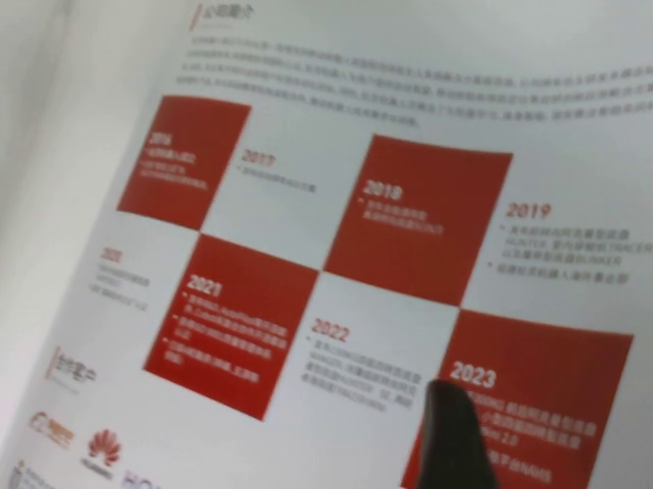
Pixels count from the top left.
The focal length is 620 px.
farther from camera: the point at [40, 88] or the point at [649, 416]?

The point at [40, 88]

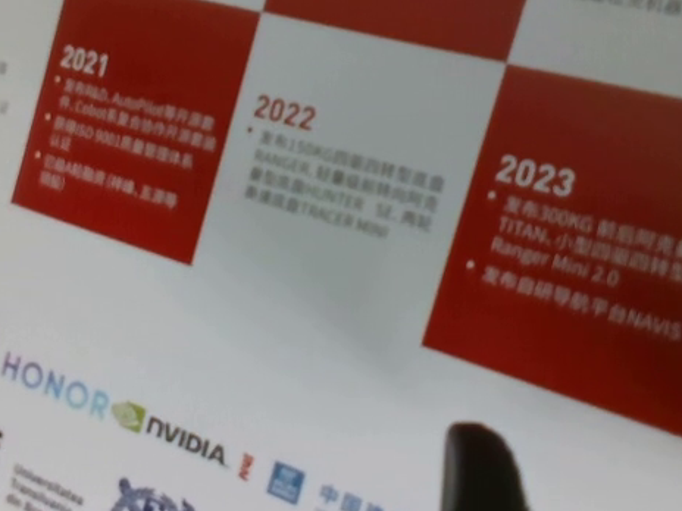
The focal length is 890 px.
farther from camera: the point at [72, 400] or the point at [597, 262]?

The point at [72, 400]

